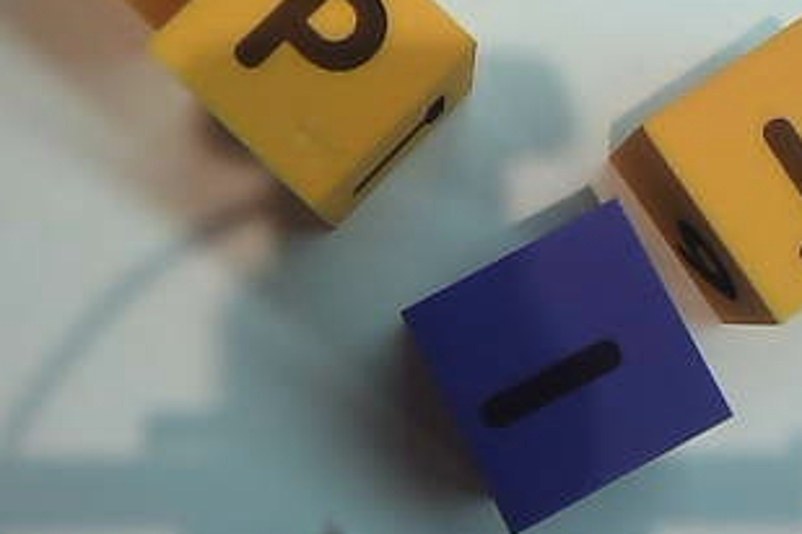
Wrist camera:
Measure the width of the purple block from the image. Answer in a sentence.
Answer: My estimate is 49 millimeters.
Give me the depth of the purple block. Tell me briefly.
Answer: Looks like 240 millimeters.
